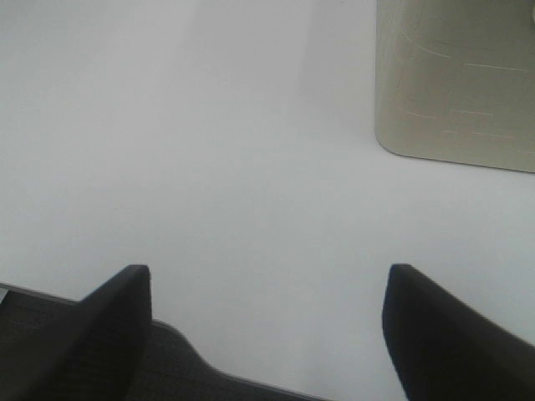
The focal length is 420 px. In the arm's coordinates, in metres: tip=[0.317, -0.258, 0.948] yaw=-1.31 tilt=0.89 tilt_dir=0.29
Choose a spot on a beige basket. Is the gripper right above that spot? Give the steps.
Beige basket: pixel (456, 83)
Spot straight below the gripper: (271, 377)
Error right in the picture ≈ 0.147 m
Error up in the picture ≈ 0.201 m
Picture right, in the arm's axes = (cos(yaw), sin(yaw)) = (cos(-1.31), sin(-1.31)) = (0.258, -0.966)
Picture up, in the arm's axes = (-sin(yaw), cos(yaw)) = (0.966, 0.258)
Move = error right × picture right + error up × picture up = 0.147 × (0.258, -0.966) + 0.201 × (0.966, 0.258) = (0.232, -0.090) m
Target = tip + move = (0.317, -0.258) + (0.232, -0.090) = (0.549, -0.348) m
Length of the move = √(0.232² + (-0.090)²) = 0.249 m
Lined up (within 0.02 m)? 0.249 ≥ 0.02, so no
